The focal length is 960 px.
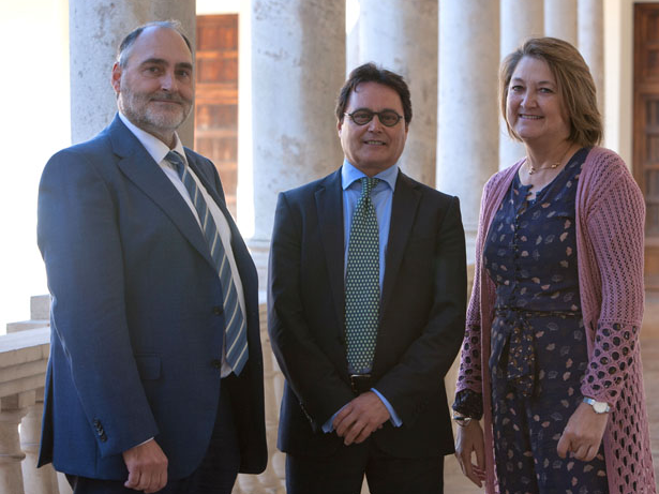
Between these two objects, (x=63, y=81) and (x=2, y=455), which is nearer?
(x=2, y=455)

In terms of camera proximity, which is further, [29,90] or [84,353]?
[29,90]

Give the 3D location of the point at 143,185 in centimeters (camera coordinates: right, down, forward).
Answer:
(-44, -15, 230)

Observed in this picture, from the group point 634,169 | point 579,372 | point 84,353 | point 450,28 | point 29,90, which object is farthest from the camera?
point 634,169

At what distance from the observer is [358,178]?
271 cm

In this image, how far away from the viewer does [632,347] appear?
246 cm

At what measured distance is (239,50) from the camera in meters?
15.4

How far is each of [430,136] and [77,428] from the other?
424 cm

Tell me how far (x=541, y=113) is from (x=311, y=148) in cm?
222

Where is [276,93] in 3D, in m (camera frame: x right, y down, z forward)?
(-0.26, -0.75, 4.69)

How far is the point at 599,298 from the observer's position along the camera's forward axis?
2496 mm

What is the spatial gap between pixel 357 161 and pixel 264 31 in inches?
85.3

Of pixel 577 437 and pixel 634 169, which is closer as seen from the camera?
pixel 577 437

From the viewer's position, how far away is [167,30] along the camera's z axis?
7.91ft

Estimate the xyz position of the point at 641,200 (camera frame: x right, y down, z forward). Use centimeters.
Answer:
(81, -12, 251)

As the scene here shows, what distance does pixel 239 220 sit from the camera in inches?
595

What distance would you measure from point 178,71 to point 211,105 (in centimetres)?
1347

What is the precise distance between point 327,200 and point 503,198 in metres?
0.50

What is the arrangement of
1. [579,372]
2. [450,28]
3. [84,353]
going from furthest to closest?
[450,28], [579,372], [84,353]

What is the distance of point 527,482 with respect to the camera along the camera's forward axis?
8.50 feet

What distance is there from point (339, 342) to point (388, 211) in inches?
15.8

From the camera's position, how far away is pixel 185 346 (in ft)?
7.50

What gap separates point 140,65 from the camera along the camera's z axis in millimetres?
2385
